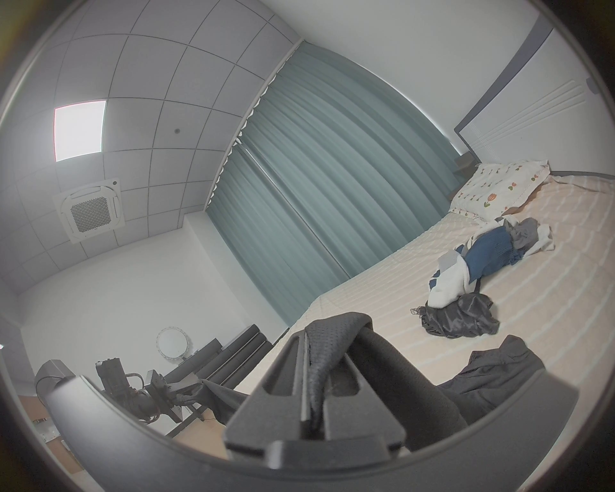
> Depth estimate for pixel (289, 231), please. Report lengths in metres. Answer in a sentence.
Looking through the camera, pixel (289, 231) is about 2.21 m away.
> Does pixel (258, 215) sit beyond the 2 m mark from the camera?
yes
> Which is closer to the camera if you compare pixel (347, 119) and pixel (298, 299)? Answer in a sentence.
Of pixel (298, 299) and pixel (347, 119), the one nearer the lens is pixel (347, 119).
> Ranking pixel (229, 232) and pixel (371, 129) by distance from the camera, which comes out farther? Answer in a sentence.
Between pixel (229, 232) and pixel (371, 129), the greater distance from the camera belongs to pixel (229, 232).
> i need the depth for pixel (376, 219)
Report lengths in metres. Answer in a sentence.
Looking through the camera, pixel (376, 219) is about 1.63 m away.
